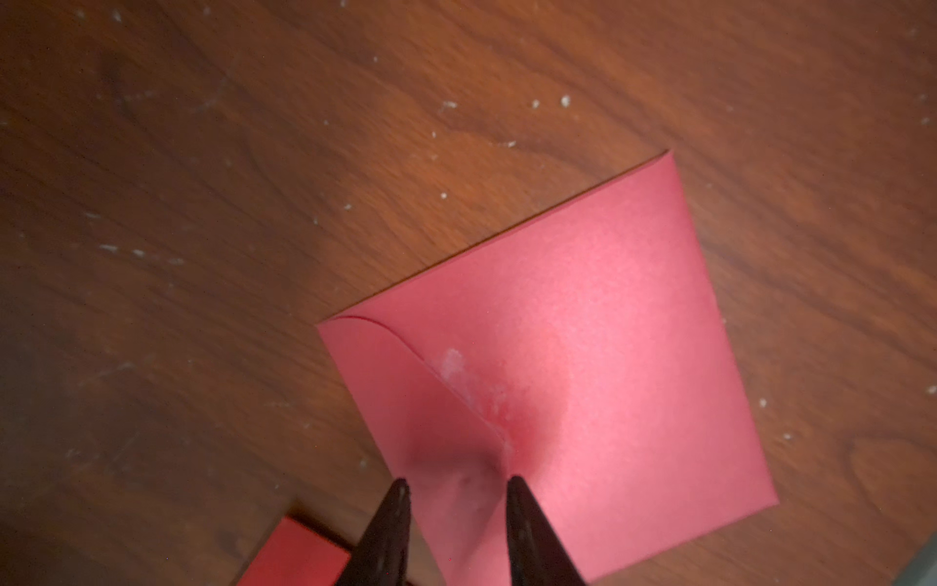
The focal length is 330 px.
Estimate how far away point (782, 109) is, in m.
0.089
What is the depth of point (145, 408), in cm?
10.3
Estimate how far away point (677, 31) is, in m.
0.086
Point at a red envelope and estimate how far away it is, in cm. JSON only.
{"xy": [544, 361], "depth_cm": 9.8}
